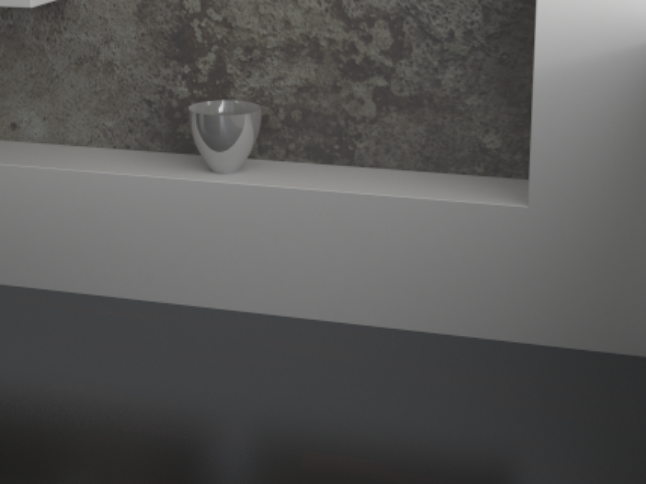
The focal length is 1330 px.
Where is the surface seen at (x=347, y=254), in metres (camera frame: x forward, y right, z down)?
(3.79, 0.07, 0.03)

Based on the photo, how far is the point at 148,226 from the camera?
3917 millimetres

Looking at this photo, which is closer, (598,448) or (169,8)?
(598,448)

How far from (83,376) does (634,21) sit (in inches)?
66.1

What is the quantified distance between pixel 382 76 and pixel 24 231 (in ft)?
3.88

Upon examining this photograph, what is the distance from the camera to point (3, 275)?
4084 mm

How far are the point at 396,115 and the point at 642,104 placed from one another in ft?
2.46

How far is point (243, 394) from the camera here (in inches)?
133

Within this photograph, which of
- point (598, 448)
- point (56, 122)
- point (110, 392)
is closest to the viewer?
point (598, 448)

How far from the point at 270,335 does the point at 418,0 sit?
3.42 ft

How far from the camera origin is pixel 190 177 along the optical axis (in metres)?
3.87

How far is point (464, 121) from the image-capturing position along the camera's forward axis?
3889 millimetres

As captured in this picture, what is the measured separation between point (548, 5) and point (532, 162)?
421 millimetres

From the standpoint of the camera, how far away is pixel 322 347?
3680mm

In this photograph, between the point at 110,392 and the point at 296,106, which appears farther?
the point at 296,106

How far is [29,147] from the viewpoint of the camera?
4.19m

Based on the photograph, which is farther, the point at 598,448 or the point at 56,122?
the point at 56,122

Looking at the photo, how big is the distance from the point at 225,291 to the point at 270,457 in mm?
935

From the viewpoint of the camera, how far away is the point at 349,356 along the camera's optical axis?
363 cm

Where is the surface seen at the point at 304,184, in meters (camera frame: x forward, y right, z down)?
(3.81, -0.05, -0.16)

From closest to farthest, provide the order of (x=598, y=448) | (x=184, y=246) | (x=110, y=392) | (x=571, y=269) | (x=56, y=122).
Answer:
(x=598, y=448), (x=110, y=392), (x=571, y=269), (x=184, y=246), (x=56, y=122)

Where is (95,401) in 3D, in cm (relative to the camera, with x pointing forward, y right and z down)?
(331, -56, 39)

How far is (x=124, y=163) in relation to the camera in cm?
400
